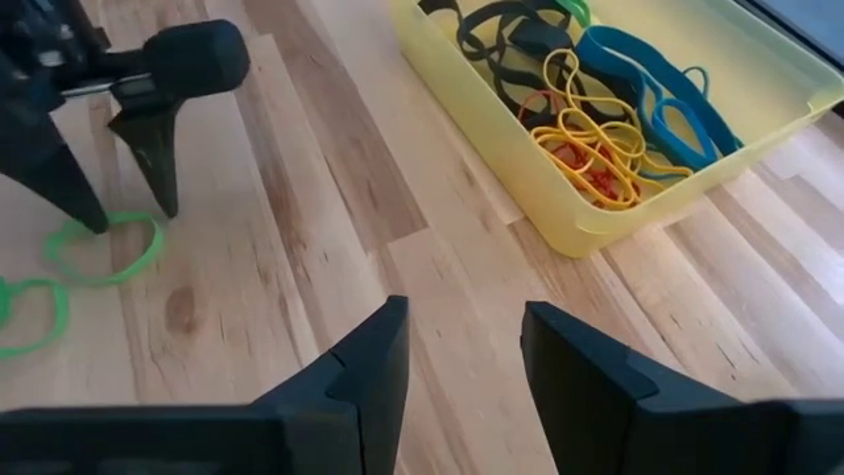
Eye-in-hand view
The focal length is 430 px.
hand-frame displacement to the shallow translucent yellow plastic bin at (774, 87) (centimeters) ... right by 21, then up by 5, then forward by 19
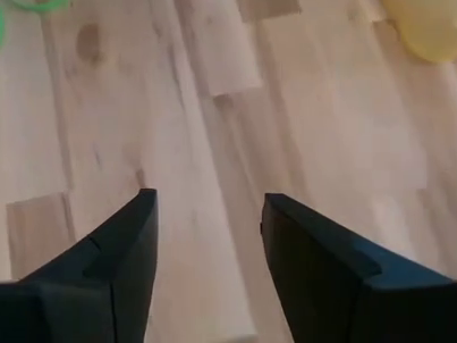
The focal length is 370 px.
hand-frame displacement to the shallow translucent yellow plastic bin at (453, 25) (centimeters) ... right by 14, then up by 4, then forward by 12
